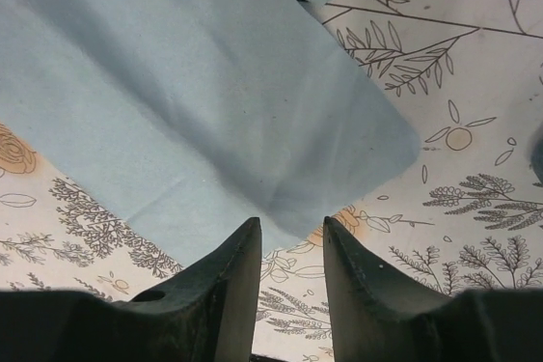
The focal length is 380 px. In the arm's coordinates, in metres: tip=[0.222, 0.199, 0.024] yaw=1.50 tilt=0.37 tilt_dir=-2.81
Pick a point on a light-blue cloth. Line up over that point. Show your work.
Light-blue cloth: pixel (160, 69)
Spot straight below the gripper: (295, 203)
Offset right in the image: about -0.049 m
Offset up in the image: about 0.058 m
Image right, in the arm's axes = (cos(yaw), sin(yaw)) = (cos(1.50), sin(1.50)) = (0.071, 0.997)
Image up, in the arm's axes = (-sin(yaw), cos(yaw)) = (-0.997, 0.071)
Move = offset right * image right + offset up * image up = -0.049 * (0.071, 0.997) + 0.058 * (-0.997, 0.071) = (-0.061, -0.045) m
New position = tip + move = (0.222, 0.199) + (-0.061, -0.045) = (0.161, 0.154) m
Length of the move = sqrt((-0.061)^2 + (-0.045)^2) = 0.076 m
Already lined up (within 0.02 m)? 0.076 >= 0.02, so no
